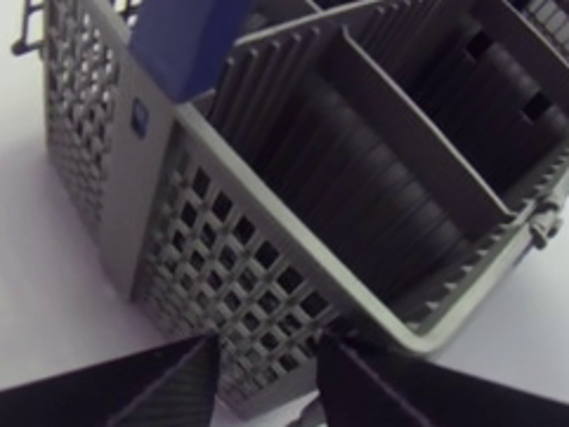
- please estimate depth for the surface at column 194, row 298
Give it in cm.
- 15.4 centimeters.
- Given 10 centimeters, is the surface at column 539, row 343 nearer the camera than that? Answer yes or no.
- No.
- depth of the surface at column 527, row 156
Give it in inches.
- 8.7 inches.
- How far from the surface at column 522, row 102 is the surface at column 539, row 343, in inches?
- 5.0 inches.
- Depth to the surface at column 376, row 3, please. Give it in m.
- 0.162 meters.
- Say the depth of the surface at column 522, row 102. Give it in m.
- 0.217 meters.
